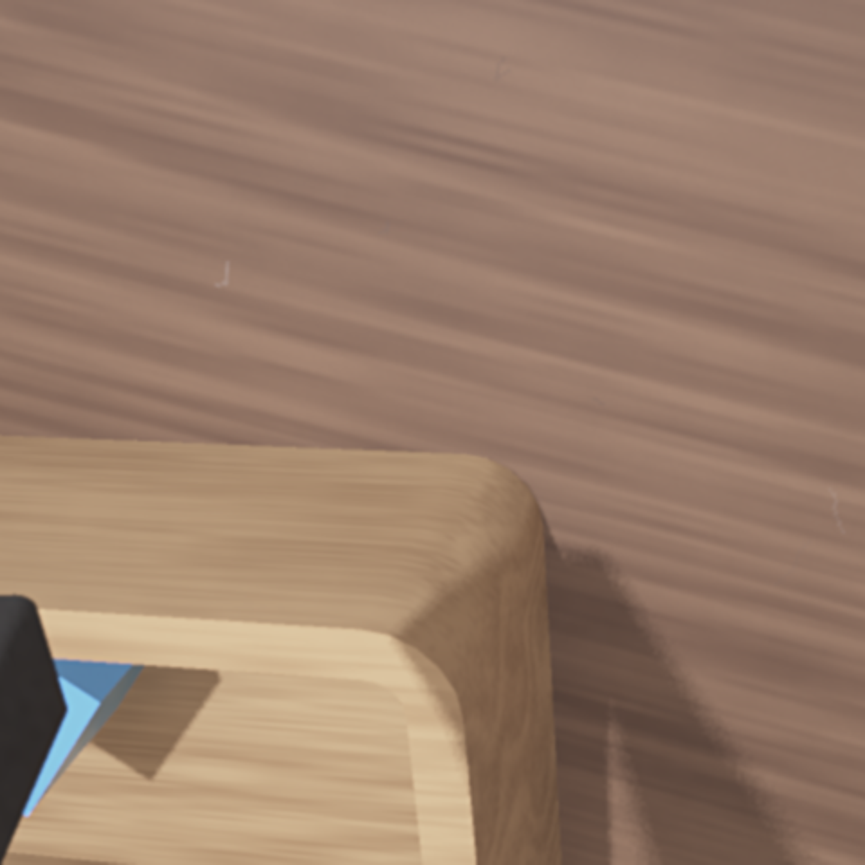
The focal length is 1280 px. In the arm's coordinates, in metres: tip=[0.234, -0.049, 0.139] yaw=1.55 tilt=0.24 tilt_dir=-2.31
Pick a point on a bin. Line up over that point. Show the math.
Bin: at (242, 595)
Going straight down, the gripper lands at: (695, 245)
Error right in the image ≈ -0.055 m
Error up in the image ≈ -0.038 m
Image right, in the arm's axes = (cos(yaw), sin(yaw)) = (cos(1.55), sin(1.55)) = (0.021, 1.000)
Image up, in the arm's axes = (-sin(yaw), cos(yaw)) = (-1.000, 0.021)
Move = error right · image right + error up · image up = -0.055 · (0.021, 1.000) + (-0.038) · (-1.000, 0.021) = (0.037, -0.056) m
Target = tip + move = (0.234, -0.049) + (0.037, -0.056) = (0.271, -0.105) m
Length of the move = √(0.037² + (-0.056)²) = 0.067 m
Already lined up (within 0.02 m)? 0.067 ≥ 0.02, so no
